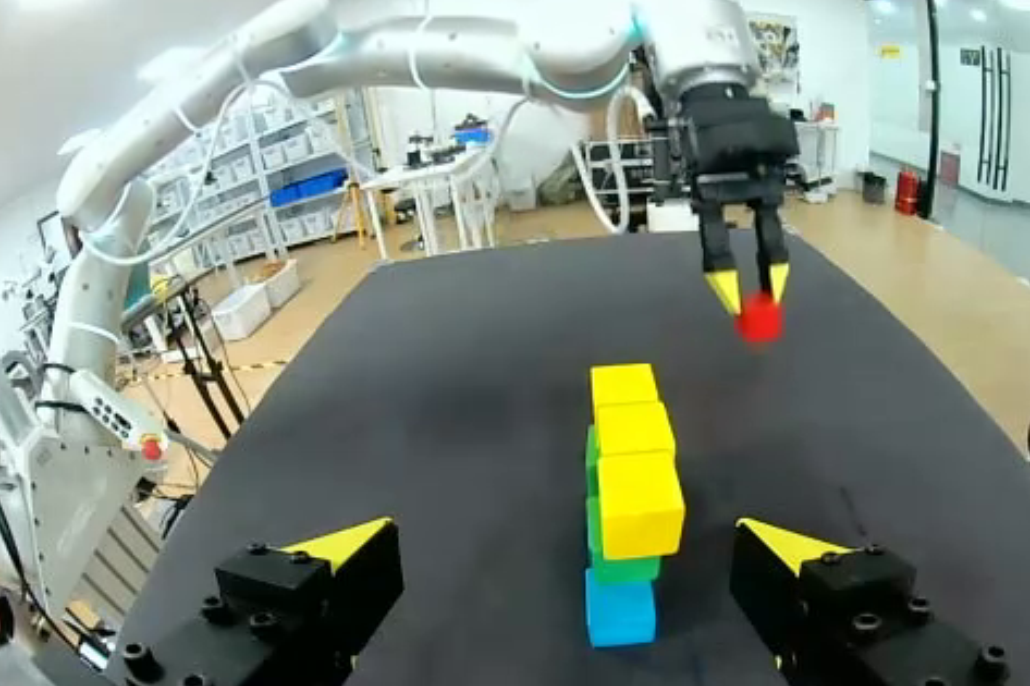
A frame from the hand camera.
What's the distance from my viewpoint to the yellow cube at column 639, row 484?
Its depth is about 0.166 m.

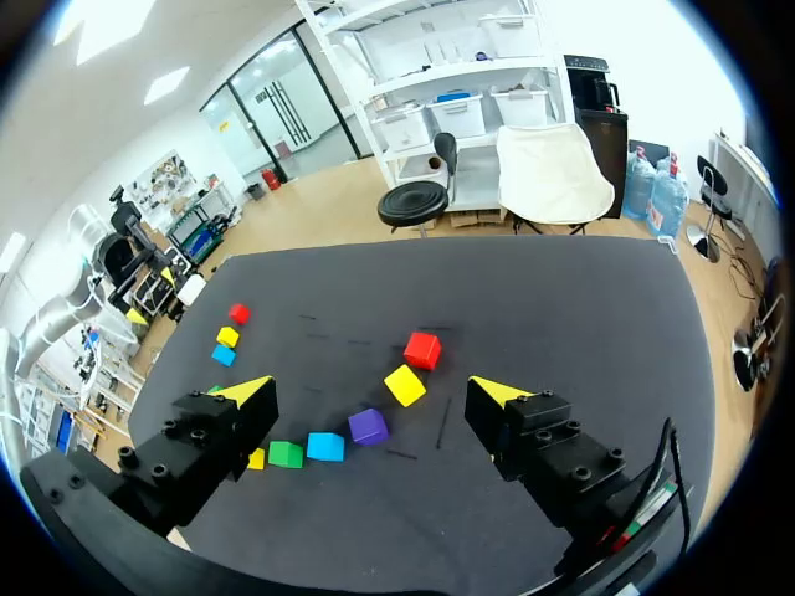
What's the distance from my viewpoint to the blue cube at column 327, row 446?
Its depth is about 0.239 m.

